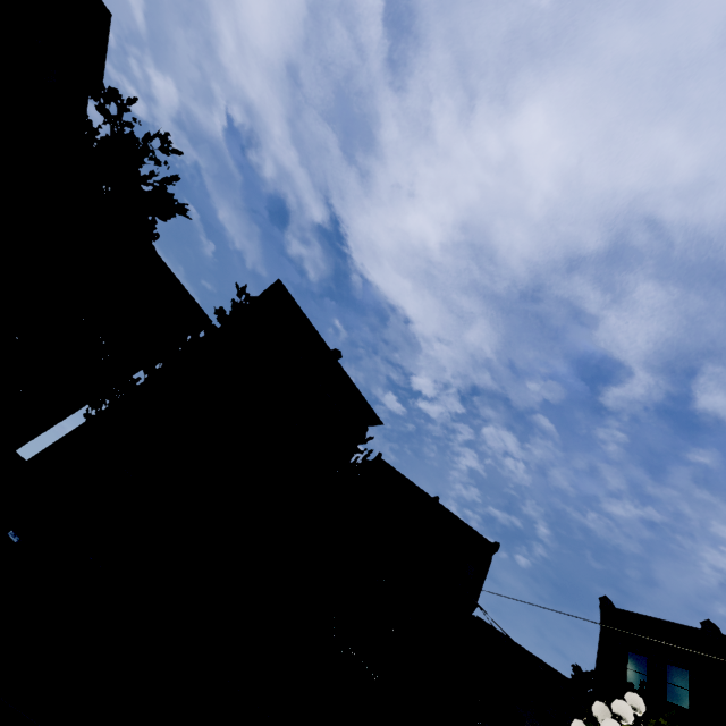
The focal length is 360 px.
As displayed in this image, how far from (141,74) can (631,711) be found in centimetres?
11042

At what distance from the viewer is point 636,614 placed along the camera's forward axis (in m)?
22.1

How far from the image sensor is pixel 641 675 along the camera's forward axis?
2036cm

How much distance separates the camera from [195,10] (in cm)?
7825

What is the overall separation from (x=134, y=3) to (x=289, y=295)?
9517 centimetres

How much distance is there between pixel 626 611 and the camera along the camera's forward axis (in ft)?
73.7

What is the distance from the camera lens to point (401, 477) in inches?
1025

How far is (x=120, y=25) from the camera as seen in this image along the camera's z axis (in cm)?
7356

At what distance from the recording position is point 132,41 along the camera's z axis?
2960 inches

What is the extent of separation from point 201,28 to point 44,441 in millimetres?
92331

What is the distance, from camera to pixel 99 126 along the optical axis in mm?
12289

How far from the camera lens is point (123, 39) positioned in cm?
7431

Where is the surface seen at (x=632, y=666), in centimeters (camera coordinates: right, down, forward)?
(1550, 1746, 2089)

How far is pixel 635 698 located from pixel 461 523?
69.4ft

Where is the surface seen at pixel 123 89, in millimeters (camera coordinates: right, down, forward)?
(-50355, -57498, 76188)

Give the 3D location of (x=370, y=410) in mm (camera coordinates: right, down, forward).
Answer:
(505, 3224, 24859)
